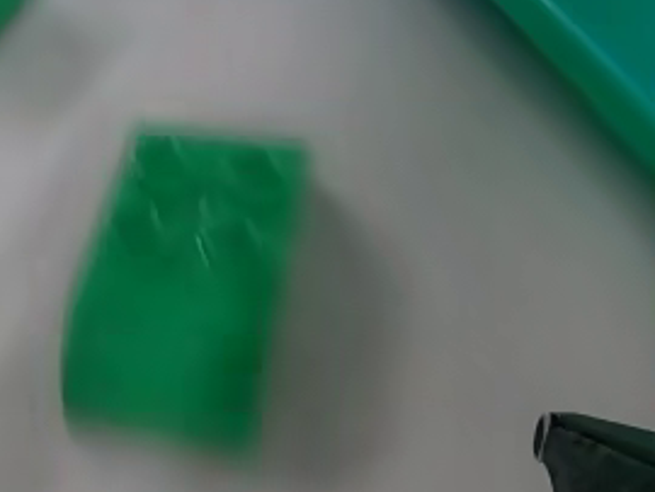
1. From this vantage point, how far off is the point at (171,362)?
About 6 inches from the camera.
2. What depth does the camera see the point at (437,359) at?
Close to 7 inches.
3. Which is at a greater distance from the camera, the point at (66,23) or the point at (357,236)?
The point at (66,23).
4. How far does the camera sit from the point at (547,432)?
Its depth is about 4 inches.
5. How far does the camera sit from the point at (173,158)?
7 inches.
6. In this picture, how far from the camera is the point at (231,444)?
Maybe 6 inches.
